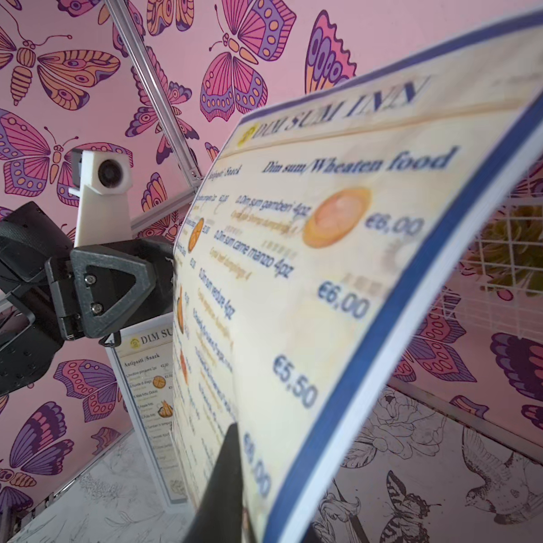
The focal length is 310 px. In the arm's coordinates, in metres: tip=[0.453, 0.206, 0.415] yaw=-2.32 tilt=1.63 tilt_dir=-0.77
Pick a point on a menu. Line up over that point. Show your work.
Menu: pixel (358, 179)
Going straight down, the gripper lands at: (251, 440)
Offset right in the picture ≈ 0.050 m
Offset up in the picture ≈ 0.005 m
Picture right, in the arm's axes = (cos(yaw), sin(yaw)) = (cos(-2.32), sin(-2.32)) = (-0.681, -0.732)
Picture up, in the arm's axes = (-sin(yaw), cos(yaw)) = (0.732, -0.681)
Move = offset right · picture right + offset up · picture up = 0.050 · (-0.681, -0.732) + 0.005 · (0.732, -0.681) = (-0.030, -0.040) m
Goal = tip + move = (0.453, 0.206) + (-0.030, -0.040) = (0.423, 0.166) m
Length of the move = √((-0.030)² + (-0.040)²) = 0.050 m
Lined up already (within 0.02 m)? 0.050 ≥ 0.02, so no
